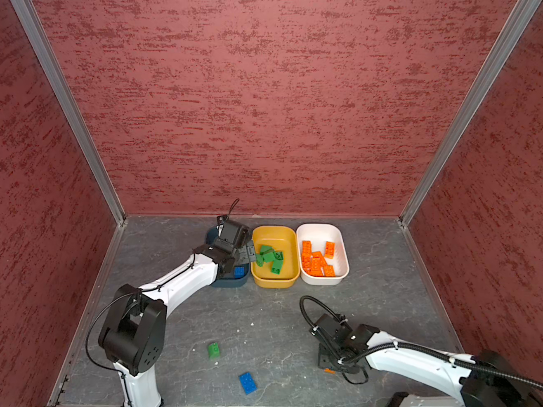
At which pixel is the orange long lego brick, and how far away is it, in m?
(328, 271), 1.046 m
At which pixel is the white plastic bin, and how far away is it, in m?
(319, 234), 1.125 m
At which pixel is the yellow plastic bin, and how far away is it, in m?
(283, 239), 1.139 m
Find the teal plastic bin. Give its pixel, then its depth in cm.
(230, 276), 102.0 cm
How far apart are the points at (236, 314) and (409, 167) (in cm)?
81.0
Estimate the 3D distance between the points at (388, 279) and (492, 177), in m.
0.424
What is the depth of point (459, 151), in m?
0.964
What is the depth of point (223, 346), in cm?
90.1
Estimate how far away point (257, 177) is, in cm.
111.1
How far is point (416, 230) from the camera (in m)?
1.209
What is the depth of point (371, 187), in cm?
114.9
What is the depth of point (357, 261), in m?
1.110
